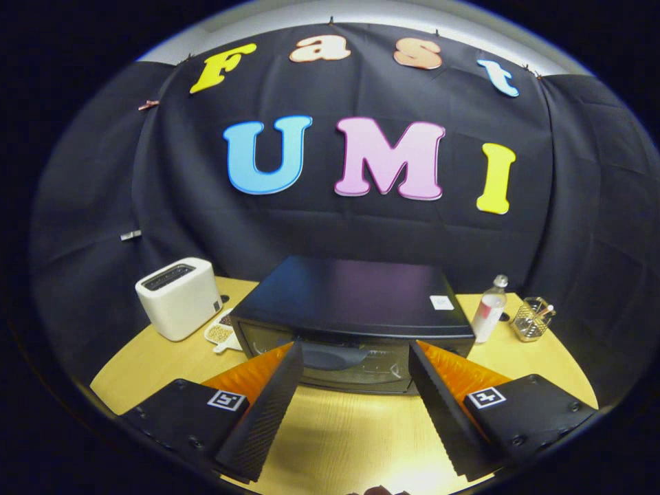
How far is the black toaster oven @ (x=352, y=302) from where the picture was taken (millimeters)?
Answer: around 309 mm
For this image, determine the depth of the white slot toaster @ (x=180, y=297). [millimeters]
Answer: around 429 mm
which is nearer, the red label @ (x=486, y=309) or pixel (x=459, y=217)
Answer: the red label @ (x=486, y=309)
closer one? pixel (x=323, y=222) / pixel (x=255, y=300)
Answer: pixel (x=255, y=300)
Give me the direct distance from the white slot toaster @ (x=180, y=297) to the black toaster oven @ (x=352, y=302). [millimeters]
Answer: around 404 mm
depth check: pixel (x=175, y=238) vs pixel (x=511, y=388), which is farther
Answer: pixel (x=175, y=238)
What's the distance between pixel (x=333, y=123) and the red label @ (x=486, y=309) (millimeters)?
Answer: around 793 mm
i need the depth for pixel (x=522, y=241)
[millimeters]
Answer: around 742 mm
